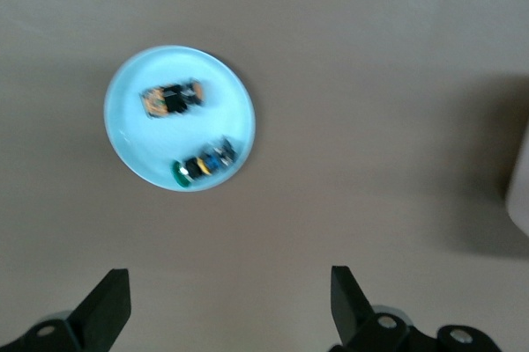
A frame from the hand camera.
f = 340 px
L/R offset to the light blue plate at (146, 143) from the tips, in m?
Left by 0.132 m.
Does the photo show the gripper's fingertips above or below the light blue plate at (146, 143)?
Below.
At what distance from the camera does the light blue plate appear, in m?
0.451 m.
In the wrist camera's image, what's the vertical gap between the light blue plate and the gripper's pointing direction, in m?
Up by 0.039 m.
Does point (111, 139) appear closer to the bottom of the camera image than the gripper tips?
No.
